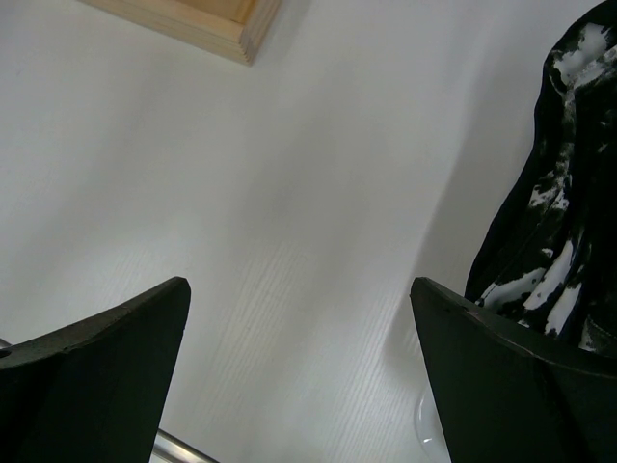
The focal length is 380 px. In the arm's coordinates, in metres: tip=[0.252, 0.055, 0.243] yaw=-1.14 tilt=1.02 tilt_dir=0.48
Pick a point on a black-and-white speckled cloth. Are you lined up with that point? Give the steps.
Black-and-white speckled cloth: pixel (559, 193)
Going straight down, the gripper lands at: (322, 288)
Error right in the image ≈ 0.159 m
Error up in the image ≈ 0.060 m
Image right, in the arm's axes = (cos(yaw), sin(yaw)) = (cos(-1.14), sin(-1.14)) = (0.418, -0.909)
Image up, in the arm's axes = (-sin(yaw), cos(yaw)) = (0.909, 0.418)
Move = error right × image right + error up × image up = 0.159 × (0.418, -0.909) + 0.060 × (0.909, 0.418) = (0.121, -0.119) m
Target = tip + move = (0.252, 0.055) + (0.121, -0.119) = (0.373, -0.064) m
Length of the move = √(0.121² + (-0.119)²) = 0.170 m
Lined up (within 0.02 m)? 0.170 ≥ 0.02, so no
